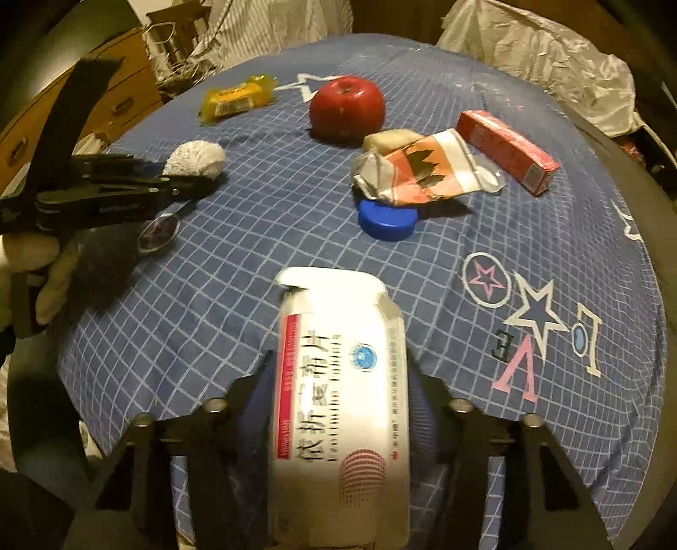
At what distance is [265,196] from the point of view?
0.20 m

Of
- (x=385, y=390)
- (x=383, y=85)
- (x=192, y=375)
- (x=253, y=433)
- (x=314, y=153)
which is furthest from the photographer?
(x=383, y=85)

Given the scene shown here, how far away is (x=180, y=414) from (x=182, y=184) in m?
0.17

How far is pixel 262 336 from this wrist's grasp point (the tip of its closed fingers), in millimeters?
47

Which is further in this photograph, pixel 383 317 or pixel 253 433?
pixel 383 317

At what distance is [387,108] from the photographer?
293mm

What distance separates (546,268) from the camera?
7.05 inches

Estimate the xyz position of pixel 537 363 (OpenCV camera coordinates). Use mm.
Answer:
(142, 52, 141)

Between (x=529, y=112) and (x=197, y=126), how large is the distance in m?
0.67

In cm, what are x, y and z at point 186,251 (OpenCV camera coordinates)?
(-11.3, -2.9, 17.0)

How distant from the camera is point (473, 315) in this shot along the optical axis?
6.22 inches

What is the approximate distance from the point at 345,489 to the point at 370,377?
43 mm

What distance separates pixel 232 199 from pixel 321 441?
0.19 m

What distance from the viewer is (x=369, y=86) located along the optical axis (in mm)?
203

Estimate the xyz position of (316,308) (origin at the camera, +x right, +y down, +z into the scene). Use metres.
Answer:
(-0.009, 0.007, 0.106)

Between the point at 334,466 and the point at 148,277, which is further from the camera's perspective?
the point at 148,277

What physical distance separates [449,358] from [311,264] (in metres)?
0.10

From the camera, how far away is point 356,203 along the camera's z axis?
0.20 meters

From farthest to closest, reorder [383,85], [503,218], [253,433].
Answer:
[383,85] → [503,218] → [253,433]

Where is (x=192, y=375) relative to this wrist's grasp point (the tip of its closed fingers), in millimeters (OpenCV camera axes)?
(-86, 13, 0)

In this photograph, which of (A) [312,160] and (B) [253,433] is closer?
(B) [253,433]

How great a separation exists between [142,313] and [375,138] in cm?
22.7

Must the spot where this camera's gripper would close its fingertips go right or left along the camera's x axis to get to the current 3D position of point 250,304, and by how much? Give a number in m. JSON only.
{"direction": "left", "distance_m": 0.054}

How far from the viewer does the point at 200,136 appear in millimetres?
263

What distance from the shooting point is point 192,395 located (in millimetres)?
124

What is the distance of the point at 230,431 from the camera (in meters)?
0.07

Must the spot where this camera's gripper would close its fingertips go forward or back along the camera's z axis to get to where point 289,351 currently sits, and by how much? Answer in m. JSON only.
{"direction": "back", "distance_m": 0.032}
